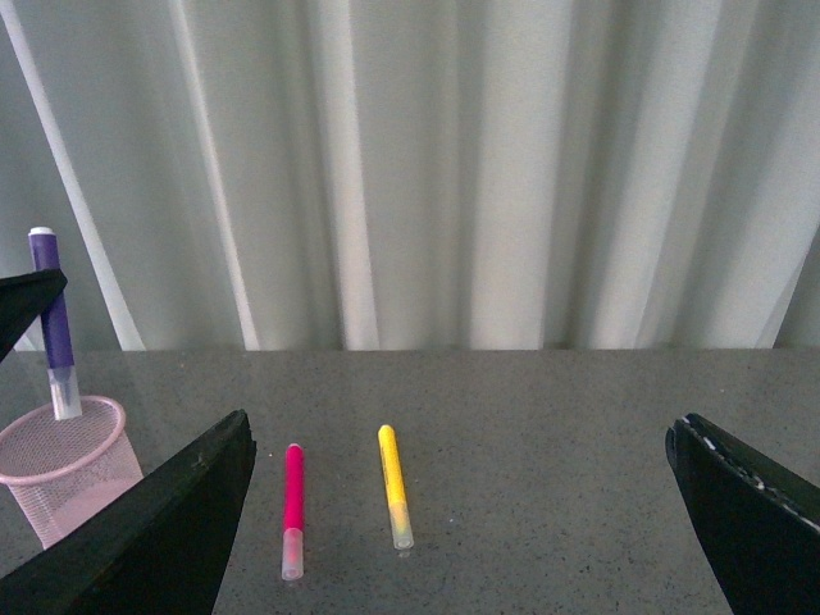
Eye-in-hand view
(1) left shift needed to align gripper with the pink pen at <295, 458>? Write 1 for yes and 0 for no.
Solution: 1
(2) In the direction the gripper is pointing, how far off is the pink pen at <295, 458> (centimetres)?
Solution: About 26.8 cm
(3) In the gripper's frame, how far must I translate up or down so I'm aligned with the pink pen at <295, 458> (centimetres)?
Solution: Down 28.5 cm
